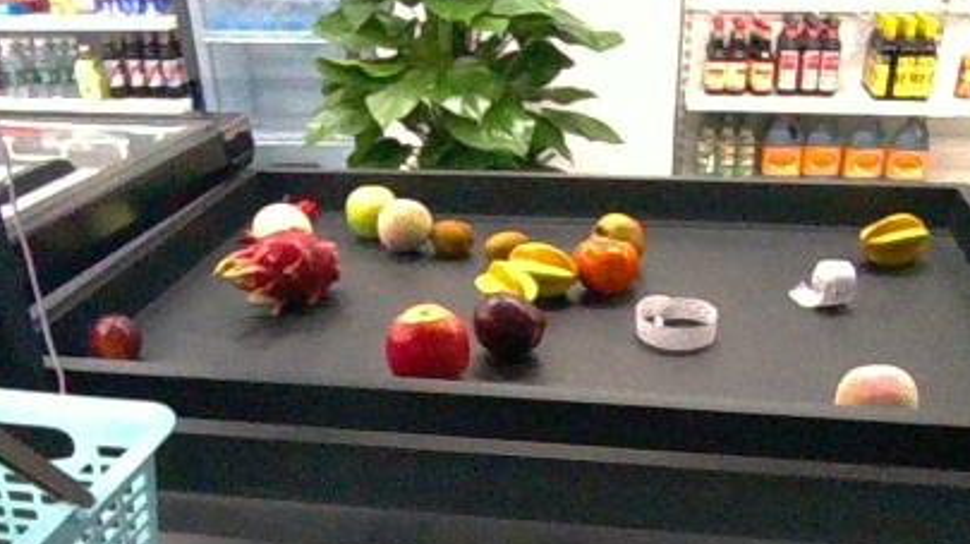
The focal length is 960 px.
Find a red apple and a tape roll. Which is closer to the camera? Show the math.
Red apple: at (427, 334), depth ≈ 107.5 cm
Tape roll: at (671, 322), depth ≈ 119.4 cm
Depths: 107.5 < 119.4
Answer: red apple
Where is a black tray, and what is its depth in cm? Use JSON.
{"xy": [966, 319], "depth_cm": 118.8}
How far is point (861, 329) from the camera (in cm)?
117.4
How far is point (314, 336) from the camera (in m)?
1.212
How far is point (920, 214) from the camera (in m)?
1.464
